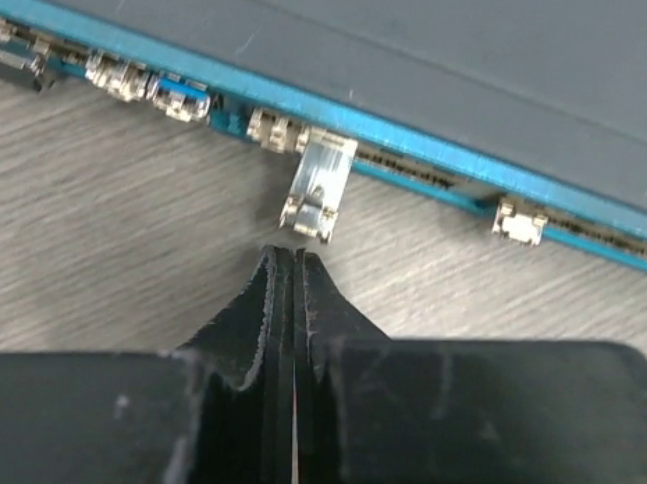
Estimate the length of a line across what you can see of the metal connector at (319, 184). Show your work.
Physical size: about 1.3 cm
Endpoints: (294, 177), (342, 191)
Size in pixels = sqrt((342 - 294)^2 + (191 - 177)^2) = 50 px
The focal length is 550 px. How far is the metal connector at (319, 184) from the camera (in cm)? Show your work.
Distance from the camera = focal length * physical size / size in pixels = 550 * 1.3 / 50 = 14.3 cm
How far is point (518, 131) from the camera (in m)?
0.124
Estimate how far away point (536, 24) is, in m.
0.128
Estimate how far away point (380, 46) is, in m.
0.122
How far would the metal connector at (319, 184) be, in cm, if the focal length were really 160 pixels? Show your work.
Distance from the camera = focal length * physical size / size in pixels = 160 * 1.3 / 50 = 4.2 cm
